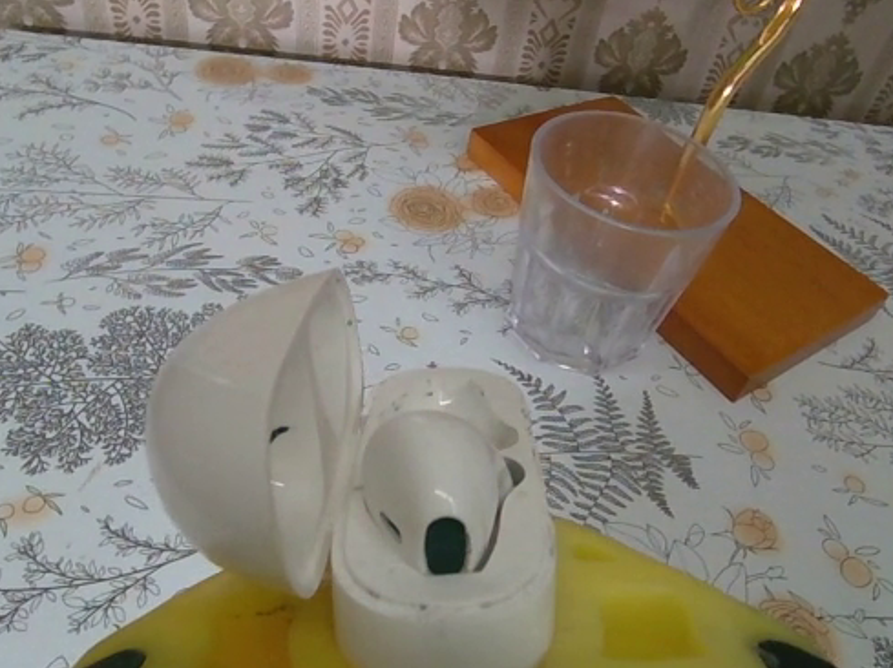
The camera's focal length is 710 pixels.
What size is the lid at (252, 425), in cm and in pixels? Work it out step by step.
Physical size ≈ 2.7 cm
Edge pixels: (238, 571), (266, 291)
Size in pixels = √((266 - 238)² + (571 - 291)²) = 281 px
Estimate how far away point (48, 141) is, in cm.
38.8
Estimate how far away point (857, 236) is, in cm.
43.3
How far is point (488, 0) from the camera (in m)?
0.486
